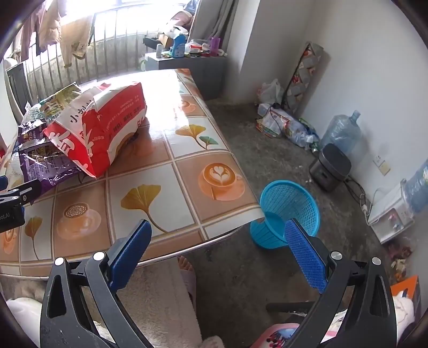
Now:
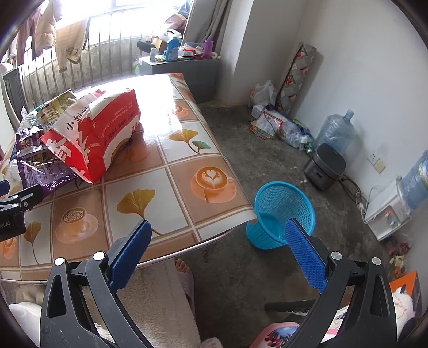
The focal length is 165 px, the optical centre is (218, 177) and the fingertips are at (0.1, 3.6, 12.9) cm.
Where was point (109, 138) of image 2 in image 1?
[114, 132]
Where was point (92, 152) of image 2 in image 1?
[97, 145]
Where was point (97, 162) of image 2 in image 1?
[101, 156]
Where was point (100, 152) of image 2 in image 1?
[104, 146]
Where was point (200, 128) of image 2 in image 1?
[208, 124]
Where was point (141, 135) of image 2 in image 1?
[147, 129]
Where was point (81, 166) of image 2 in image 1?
[84, 159]
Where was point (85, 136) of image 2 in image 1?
[89, 129]
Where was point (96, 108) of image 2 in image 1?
[102, 100]
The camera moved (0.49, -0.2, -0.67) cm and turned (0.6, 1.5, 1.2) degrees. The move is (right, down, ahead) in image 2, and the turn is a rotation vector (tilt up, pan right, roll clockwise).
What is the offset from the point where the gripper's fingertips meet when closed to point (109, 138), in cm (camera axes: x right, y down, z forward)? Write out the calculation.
Match in image 1: (114, 132)
Lens distortion: too large to triangulate
Depth by eye: about 18.0 cm
Right of the camera: about -14.6 cm
Down from the camera: about -5.1 cm
Offset = (right, down, depth) - fingertips = (-14.6, -5.1, 18.0) - (0.1, 3.6, 12.9) = (-14.7, -8.7, 5.1) cm
Would closing now pinch that exact spot? no
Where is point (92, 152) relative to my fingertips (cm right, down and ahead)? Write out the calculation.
Match in image 1: (97, 145)
Lens distortion: too large to triangulate
Depth by eye: about 15.9 cm
Right of the camera: about -15.6 cm
Down from the camera: about -3.1 cm
Offset = (right, down, depth) - fingertips = (-15.6, -3.1, 15.9) - (0.1, 3.6, 12.9) = (-15.7, -6.7, 3.0) cm
Would closing now pinch that exact spot? no
